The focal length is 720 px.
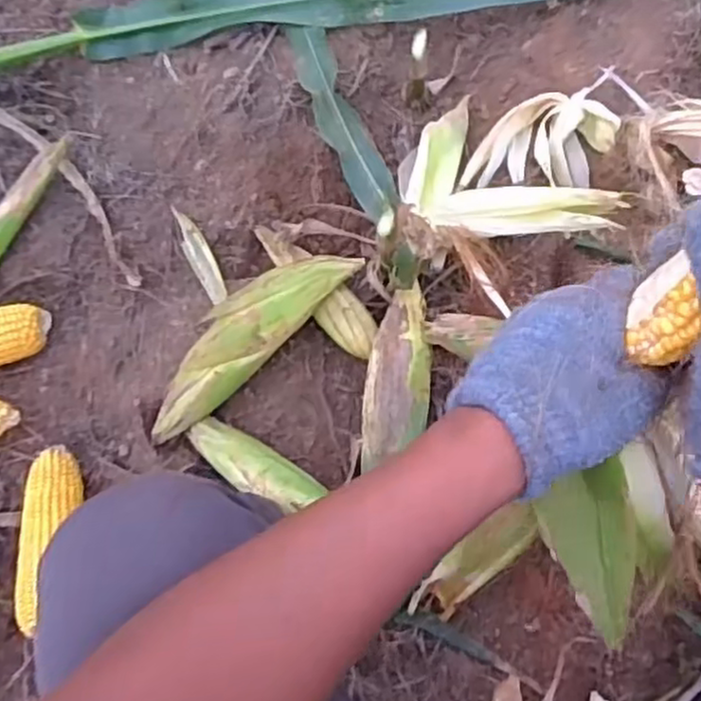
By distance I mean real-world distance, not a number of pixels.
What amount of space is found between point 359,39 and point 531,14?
245 millimetres

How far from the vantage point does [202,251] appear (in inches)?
35.43

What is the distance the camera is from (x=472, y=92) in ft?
3.13

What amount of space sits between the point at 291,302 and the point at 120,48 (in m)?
0.45

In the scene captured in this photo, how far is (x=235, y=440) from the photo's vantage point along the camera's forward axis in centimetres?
81.0

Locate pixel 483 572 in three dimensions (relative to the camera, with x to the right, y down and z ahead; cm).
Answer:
(15.2, 23.8, 76.2)

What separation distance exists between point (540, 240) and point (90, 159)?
56.0 centimetres

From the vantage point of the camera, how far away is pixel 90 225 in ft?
3.05

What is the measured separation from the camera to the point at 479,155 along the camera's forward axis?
2.939 ft

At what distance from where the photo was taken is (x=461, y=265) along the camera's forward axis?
2.712ft

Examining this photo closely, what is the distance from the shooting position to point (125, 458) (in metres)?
0.87

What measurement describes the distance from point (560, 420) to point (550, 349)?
0.117 feet

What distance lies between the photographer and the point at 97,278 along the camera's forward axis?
919 millimetres

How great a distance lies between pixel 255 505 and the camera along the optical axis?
466mm

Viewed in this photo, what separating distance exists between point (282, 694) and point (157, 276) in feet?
2.13

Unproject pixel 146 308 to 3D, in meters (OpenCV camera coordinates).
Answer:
(-0.222, -0.051, 0.894)

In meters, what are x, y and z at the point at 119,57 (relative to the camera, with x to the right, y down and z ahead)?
(-0.283, -0.384, 0.997)
